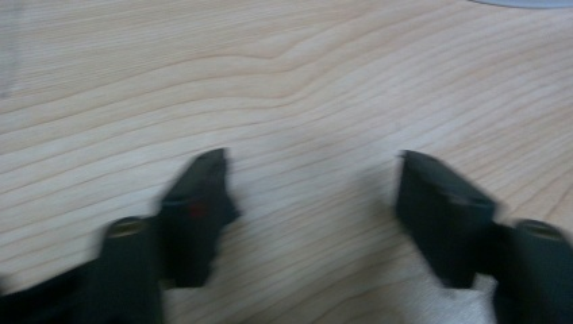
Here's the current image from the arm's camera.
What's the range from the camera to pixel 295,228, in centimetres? Depth: 10.5 centimetres.
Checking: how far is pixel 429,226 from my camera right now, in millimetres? About 75 millimetres.
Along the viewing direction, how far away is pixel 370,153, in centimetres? I'd estimate 11.9 centimetres.
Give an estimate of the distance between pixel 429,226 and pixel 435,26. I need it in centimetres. Roughly 12.5 centimetres.
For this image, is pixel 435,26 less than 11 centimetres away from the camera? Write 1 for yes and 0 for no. 0
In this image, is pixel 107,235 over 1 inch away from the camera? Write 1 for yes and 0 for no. 1
